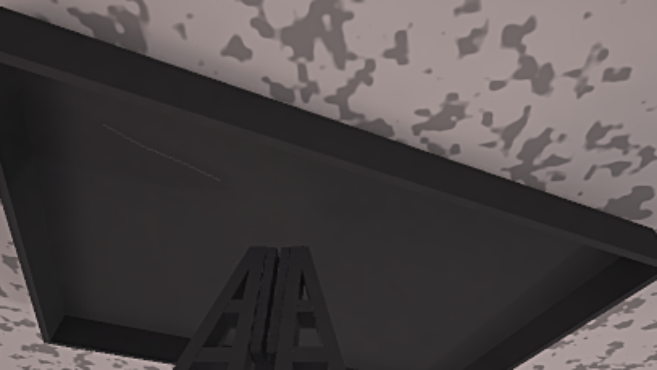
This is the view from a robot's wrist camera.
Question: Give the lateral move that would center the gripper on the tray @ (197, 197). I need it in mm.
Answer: left: 24

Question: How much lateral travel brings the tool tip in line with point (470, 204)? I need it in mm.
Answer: right: 46

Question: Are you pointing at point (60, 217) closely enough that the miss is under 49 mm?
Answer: No.

